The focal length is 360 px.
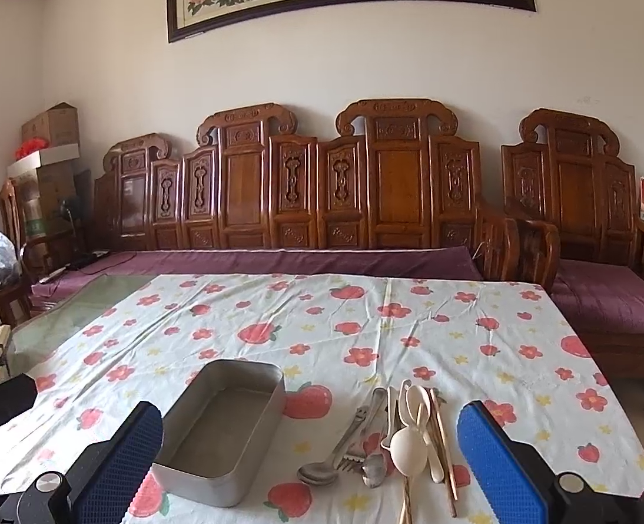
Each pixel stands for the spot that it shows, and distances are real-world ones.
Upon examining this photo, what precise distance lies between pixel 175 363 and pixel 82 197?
6.653 ft

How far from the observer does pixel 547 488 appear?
6.1 cm

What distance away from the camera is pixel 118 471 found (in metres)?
0.074

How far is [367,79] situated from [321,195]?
22.55 inches

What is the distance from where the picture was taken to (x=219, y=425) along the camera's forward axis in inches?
17.20

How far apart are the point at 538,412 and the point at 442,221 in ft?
3.676

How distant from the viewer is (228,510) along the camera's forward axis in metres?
0.307

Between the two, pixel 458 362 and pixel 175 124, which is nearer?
pixel 458 362

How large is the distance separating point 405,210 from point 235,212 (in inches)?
30.57

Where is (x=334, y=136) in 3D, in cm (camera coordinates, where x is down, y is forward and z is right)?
(-56.7, 157.0, 5.6)

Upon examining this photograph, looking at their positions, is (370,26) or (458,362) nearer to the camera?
(458,362)

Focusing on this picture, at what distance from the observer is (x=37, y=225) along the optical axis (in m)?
1.623

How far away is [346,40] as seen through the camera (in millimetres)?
1425

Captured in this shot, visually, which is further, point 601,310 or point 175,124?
point 175,124

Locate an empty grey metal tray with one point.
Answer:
(221,431)

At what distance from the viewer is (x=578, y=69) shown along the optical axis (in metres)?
1.174

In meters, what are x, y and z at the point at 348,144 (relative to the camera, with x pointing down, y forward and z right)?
(-0.511, 1.520, 0.117)

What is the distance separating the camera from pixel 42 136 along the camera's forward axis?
1674mm
